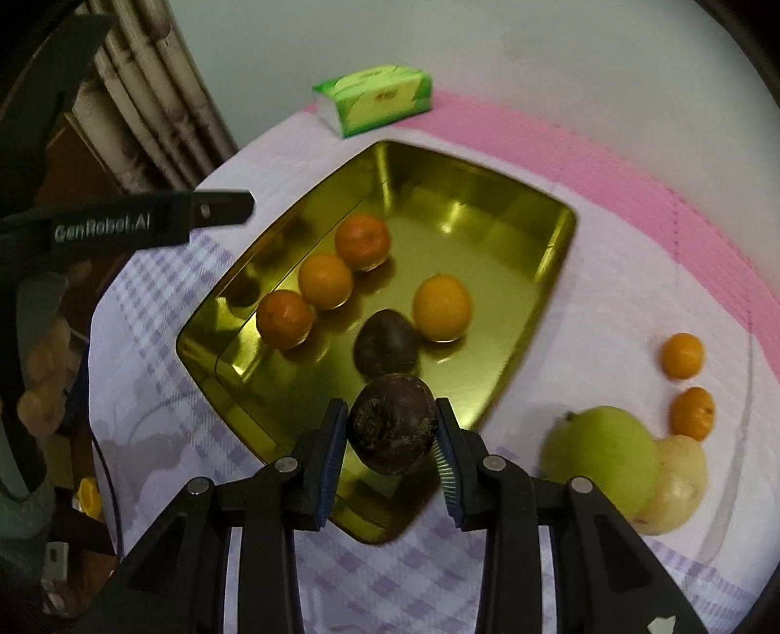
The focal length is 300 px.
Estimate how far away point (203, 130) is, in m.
0.731
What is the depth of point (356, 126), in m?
0.303
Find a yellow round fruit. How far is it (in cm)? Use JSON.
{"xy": [442, 309], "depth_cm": 16.3}
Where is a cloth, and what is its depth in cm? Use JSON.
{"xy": [608, 285], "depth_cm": 18.9}
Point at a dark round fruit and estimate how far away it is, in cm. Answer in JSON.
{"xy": [391, 427], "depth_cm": 9.6}
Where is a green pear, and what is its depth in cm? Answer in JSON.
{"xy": [605, 445], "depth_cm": 10.1}
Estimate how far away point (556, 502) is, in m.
0.062
